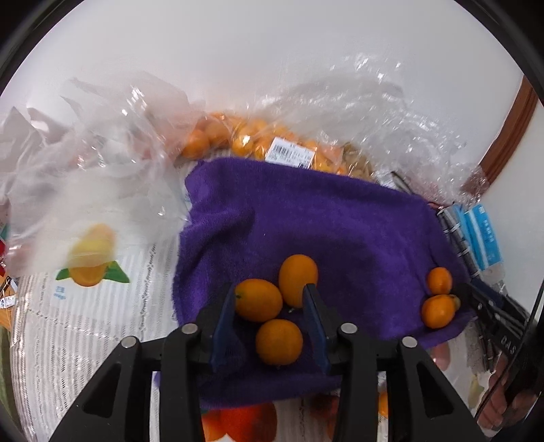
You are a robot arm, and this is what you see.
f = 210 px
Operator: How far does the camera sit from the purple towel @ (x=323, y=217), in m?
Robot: The purple towel @ (x=323, y=217) sits about 0.233 m away.
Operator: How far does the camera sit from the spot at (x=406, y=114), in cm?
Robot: Estimated at 27.7 cm.
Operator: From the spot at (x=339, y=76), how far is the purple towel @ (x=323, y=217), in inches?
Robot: ~9.3 in
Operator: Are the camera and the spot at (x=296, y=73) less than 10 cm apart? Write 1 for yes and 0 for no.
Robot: 0
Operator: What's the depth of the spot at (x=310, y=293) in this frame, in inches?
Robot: 4.1 in, roughly.
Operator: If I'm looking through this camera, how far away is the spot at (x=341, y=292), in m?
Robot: It's 0.183 m away.
